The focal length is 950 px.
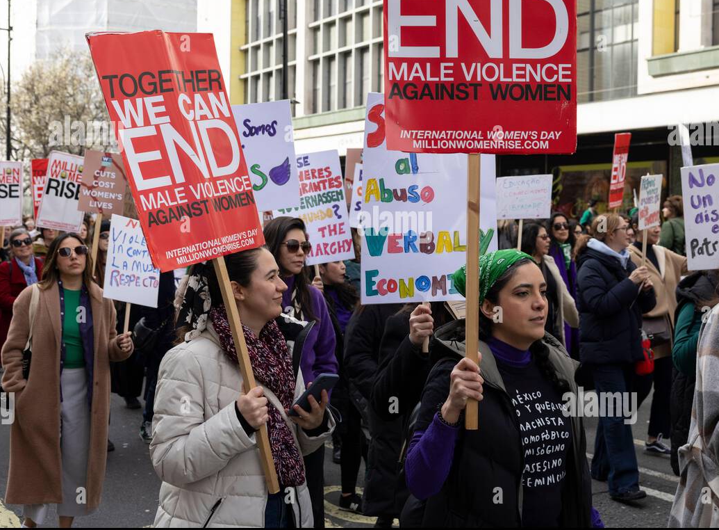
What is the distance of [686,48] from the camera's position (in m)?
21.6

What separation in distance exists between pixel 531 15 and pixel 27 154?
44.5 metres

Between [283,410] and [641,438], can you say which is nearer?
[283,410]

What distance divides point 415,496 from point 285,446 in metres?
0.60

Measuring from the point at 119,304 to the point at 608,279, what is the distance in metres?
5.00

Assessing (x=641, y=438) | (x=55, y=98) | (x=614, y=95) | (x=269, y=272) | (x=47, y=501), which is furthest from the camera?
(x=55, y=98)

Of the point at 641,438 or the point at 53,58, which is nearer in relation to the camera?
the point at 641,438

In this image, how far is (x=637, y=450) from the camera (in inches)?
311

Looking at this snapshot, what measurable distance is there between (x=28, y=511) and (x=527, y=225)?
4.55 meters

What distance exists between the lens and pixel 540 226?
26.6 ft

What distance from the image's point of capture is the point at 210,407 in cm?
333

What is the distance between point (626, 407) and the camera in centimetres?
665

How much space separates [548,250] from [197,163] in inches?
241

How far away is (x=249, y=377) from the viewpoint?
129 inches

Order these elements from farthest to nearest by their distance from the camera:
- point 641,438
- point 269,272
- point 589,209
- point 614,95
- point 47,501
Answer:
1. point 614,95
2. point 589,209
3. point 641,438
4. point 47,501
5. point 269,272

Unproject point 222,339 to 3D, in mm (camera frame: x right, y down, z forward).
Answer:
(-482, 263, 3385)

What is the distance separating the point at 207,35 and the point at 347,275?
15.3 ft

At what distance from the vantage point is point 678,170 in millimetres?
23656

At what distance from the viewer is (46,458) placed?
5488 mm

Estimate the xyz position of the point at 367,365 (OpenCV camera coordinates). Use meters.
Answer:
(0.05, 0.62, 5.94)

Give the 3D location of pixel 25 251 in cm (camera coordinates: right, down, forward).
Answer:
(-356, -14, 1029)

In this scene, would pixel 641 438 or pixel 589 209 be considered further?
pixel 589 209

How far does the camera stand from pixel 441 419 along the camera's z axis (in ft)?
9.65
